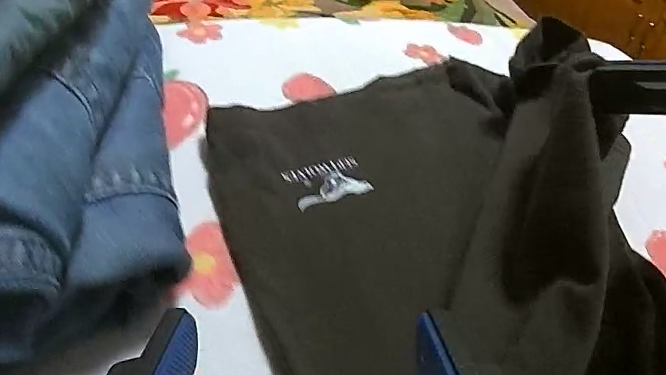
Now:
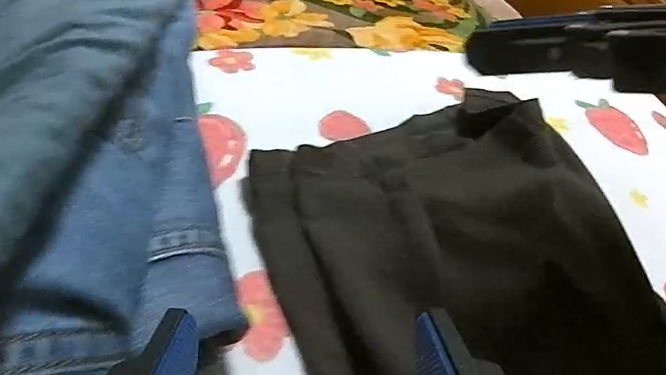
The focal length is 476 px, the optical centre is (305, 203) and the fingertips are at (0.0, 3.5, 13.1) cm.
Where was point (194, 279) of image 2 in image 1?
[137, 216]
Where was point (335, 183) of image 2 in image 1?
[295, 142]
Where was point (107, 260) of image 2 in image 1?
[41, 181]
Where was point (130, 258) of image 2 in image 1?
[63, 181]
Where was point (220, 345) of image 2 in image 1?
[161, 283]
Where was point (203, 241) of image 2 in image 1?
[147, 181]
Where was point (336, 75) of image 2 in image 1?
[302, 42]
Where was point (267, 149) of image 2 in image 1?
[224, 106]
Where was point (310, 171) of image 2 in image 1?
[270, 130]
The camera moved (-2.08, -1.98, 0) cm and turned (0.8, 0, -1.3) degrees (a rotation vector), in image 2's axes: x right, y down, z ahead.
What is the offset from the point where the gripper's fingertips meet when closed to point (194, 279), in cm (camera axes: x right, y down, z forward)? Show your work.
Same point in image 1: (137, 216)
Lens distortion: small
With the camera's turn undone = (137, 216) rotated by (-0.8, 0, 1.3) degrees = (137, 219)
Parallax in y = 219 - 279 = -60 px
Pixels from centre = 219 - 203 = 16 px
Depth = (focal length * move down - pixels from centre * move ahead) / parallax = (476 * (-1.98) - 16 * 0) / (-60) = (-942.48 - 0) / (-60) = -942.48 / (-60) = 15.7 cm
Right of the camera ≈ -3.8 cm
Down from the camera ≈ 2.6 cm
Offset = (right, down, depth) - fingertips = (-3.8, 2.6, 15.7) - (0.0, 3.5, 13.1) = (-3.8, -0.9, 2.6) cm
Would closing now pinch that exact spot? no
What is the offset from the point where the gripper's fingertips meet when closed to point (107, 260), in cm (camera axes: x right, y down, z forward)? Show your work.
Same point in image 1: (41, 181)
Lens distortion: too large to triangulate
Depth by eye ≈ 11.3 cm
Right of the camera ≈ -5.0 cm
Down from the camera ≈ 1.5 cm
Offset = (right, down, depth) - fingertips = (-5.0, 1.5, 11.3) - (0.0, 3.5, 13.1) = (-5.0, -2.0, -1.8) cm
Would closing now pinch that exact spot? no
